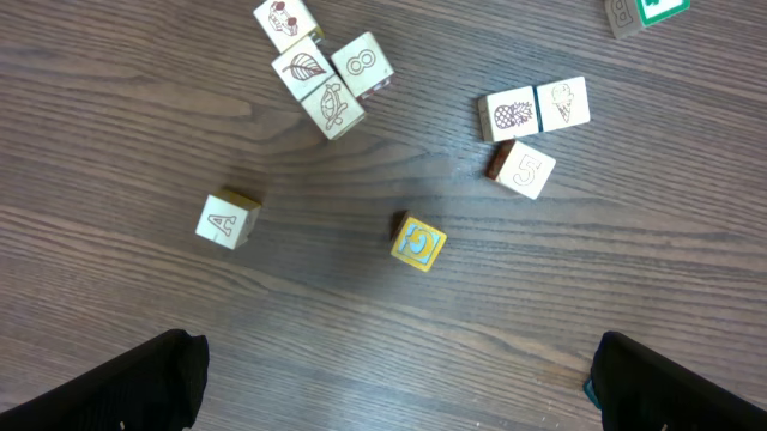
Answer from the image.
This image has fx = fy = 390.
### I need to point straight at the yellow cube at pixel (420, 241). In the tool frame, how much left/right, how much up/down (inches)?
In gripper coordinates, pointing the fingers straight at the yellow cube at pixel (420, 241) calls for a shift of 1.0 in to the right and 2.3 in down.

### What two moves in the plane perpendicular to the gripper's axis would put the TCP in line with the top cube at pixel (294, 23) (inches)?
The alignment correction needed for the top cube at pixel (294, 23) in the gripper's own frame is 2.2 in to the left and 2.9 in up.

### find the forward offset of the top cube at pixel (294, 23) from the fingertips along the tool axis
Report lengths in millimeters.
The top cube at pixel (294, 23) is 201 mm ahead.

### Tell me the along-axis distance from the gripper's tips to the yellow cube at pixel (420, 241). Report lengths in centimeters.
I'd say 16.0 cm.

